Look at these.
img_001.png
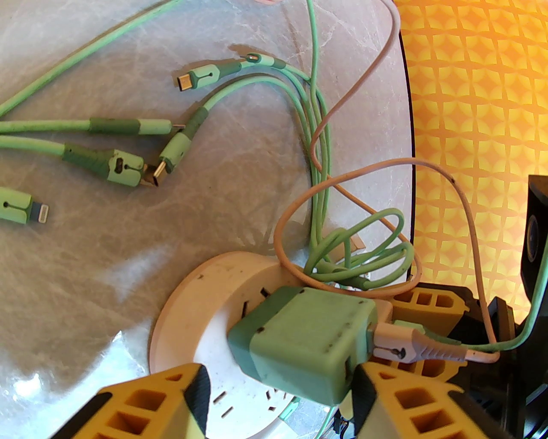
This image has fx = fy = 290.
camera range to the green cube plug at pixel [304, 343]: 8.8 centimeters
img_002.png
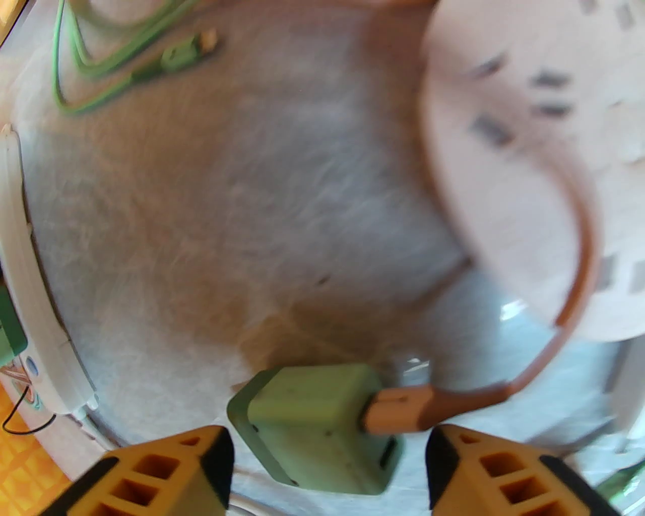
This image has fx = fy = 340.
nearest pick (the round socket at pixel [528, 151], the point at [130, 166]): the round socket at pixel [528, 151]
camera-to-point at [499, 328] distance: 9.2 centimeters
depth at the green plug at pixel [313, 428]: 7.9 centimeters
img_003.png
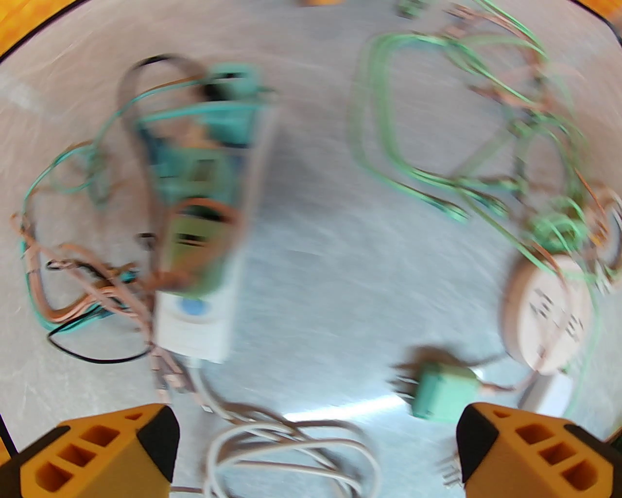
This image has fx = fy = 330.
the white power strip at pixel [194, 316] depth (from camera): 20.0 centimeters
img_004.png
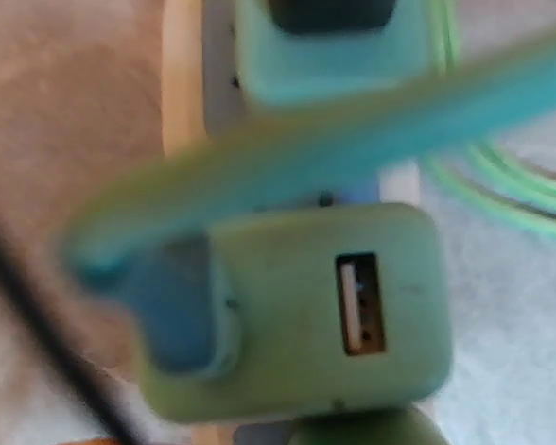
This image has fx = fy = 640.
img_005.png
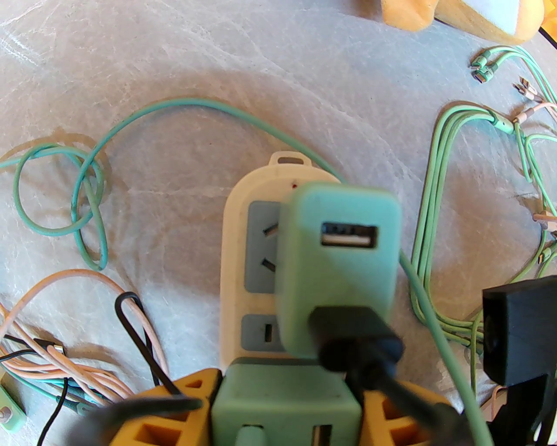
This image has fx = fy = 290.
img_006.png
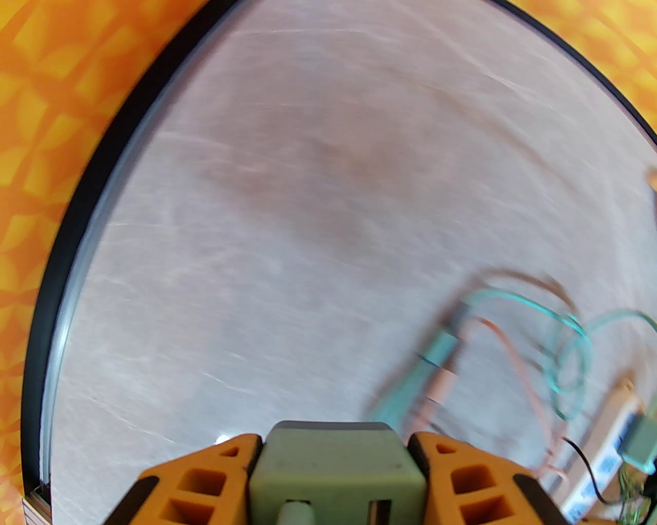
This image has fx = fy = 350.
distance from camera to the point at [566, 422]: 20.7 centimeters
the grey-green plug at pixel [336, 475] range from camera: 6.4 centimeters
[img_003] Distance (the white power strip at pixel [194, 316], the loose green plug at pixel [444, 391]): 18.1 centimeters
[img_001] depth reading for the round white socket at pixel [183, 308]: 10.6 centimeters
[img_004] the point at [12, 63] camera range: 15.6 centimeters
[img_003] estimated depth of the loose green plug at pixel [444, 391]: 20.4 centimeters
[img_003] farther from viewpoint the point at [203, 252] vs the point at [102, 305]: the point at [102, 305]
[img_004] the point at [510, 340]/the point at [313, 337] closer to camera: the point at [313, 337]
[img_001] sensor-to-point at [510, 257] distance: 44.7 centimeters
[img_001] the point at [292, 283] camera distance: 13.4 centimeters
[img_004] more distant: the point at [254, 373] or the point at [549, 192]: the point at [549, 192]
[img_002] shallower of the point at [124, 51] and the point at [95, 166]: the point at [124, 51]
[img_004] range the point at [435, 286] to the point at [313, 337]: 1.6 centimeters
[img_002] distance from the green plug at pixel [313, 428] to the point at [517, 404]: 7.6 centimeters
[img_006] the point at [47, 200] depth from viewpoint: 18.4 centimeters
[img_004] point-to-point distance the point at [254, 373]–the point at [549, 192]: 10.8 centimeters
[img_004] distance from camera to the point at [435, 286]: 7.5 centimeters
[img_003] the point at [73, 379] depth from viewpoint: 22.7 centimeters
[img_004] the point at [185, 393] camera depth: 7.2 centimeters
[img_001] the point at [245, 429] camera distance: 12.3 centimeters
